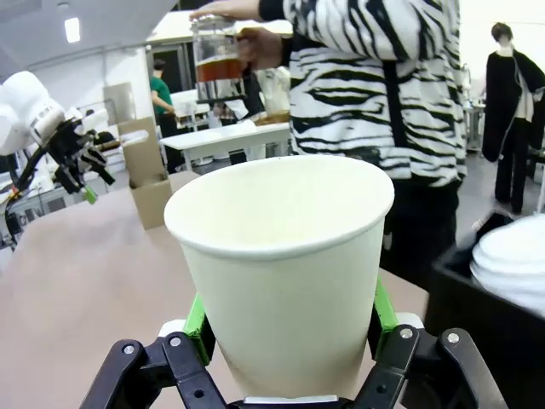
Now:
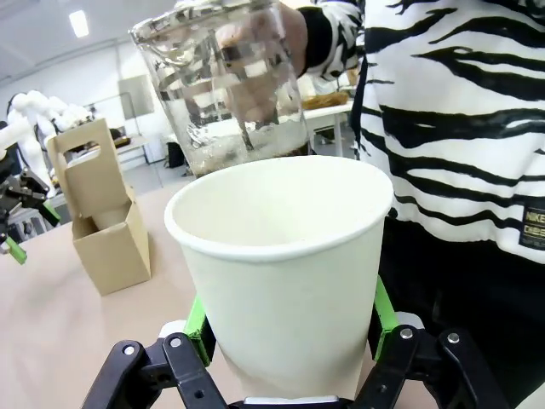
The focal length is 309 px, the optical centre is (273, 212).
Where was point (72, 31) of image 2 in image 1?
[65, 36]
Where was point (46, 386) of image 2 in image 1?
[115, 271]
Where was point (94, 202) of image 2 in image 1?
[139, 170]
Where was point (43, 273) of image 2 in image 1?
[87, 225]
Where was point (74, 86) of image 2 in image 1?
[61, 90]
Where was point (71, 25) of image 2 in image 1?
[65, 30]
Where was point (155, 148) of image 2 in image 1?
hidden
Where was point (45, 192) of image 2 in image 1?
[104, 162]
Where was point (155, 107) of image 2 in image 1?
[137, 115]
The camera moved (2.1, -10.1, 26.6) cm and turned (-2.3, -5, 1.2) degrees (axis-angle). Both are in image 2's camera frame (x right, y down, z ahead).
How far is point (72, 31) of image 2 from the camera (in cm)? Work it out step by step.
In image 1: (65, 36)
Lens distortion: too large to triangulate
Depth by eye ≈ 331.2 cm
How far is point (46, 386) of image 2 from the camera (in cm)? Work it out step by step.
In image 1: (115, 271)
Lens distortion: too large to triangulate
Depth by eye ≈ 22.5 cm
